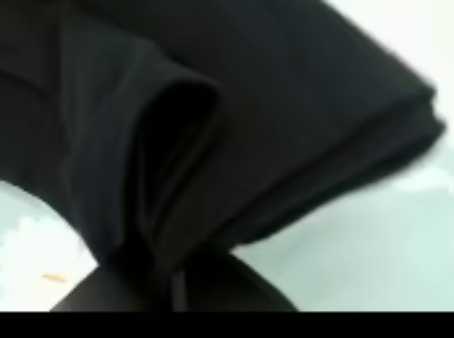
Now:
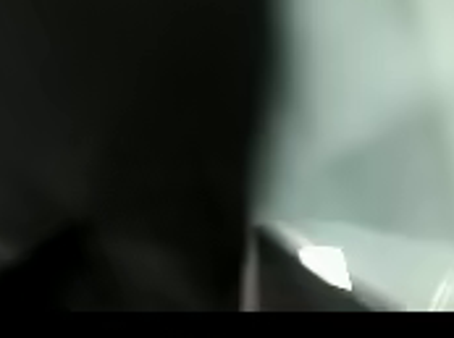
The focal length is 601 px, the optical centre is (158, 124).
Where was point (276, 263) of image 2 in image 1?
on the gripper
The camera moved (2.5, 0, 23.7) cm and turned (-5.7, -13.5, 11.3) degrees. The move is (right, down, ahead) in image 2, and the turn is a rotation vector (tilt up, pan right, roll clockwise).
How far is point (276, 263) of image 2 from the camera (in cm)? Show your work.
In image 1: it moves with the camera, so can't triangulate
Estimated depth ≈ 16.1 cm
